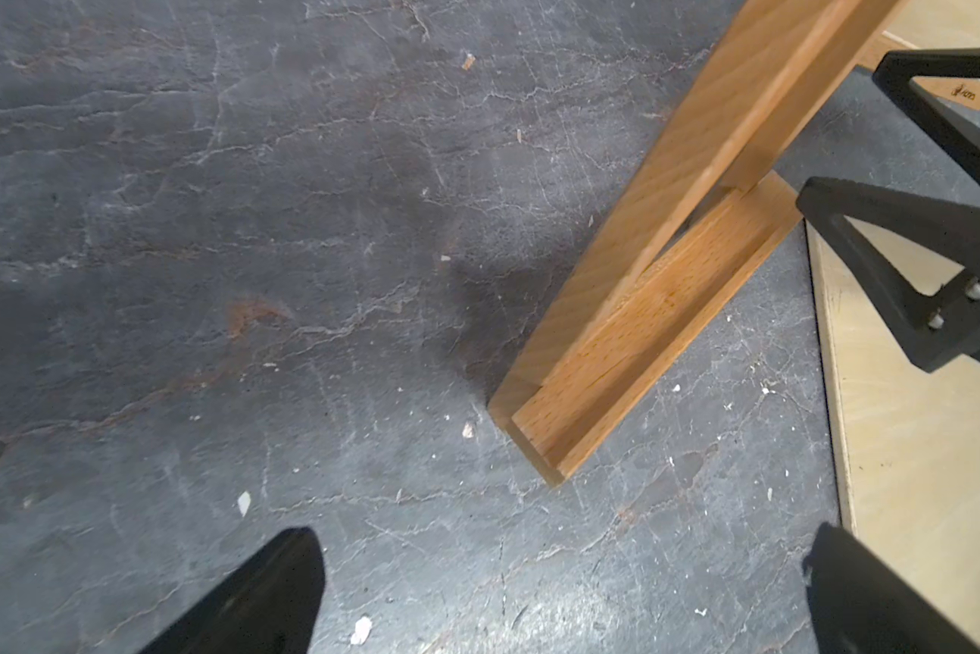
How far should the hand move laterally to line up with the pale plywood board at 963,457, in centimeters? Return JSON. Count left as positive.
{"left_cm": -31.2}
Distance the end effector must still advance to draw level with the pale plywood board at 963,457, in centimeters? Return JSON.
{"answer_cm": 22.6}
